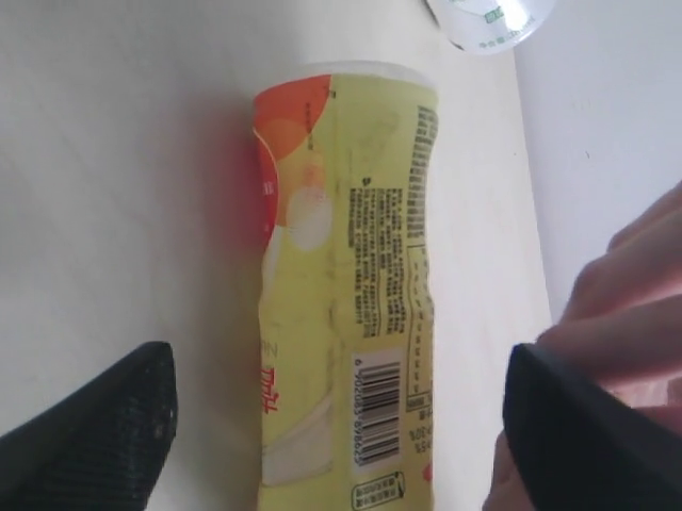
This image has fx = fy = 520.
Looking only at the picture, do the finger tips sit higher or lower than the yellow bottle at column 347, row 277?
In the picture, the finger tips appear lower than the yellow bottle at column 347, row 277.
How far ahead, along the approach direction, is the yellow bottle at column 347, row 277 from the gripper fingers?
0.045 m more.
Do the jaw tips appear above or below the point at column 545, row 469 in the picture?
In the picture, the jaw tips are above the point at column 545, row 469.
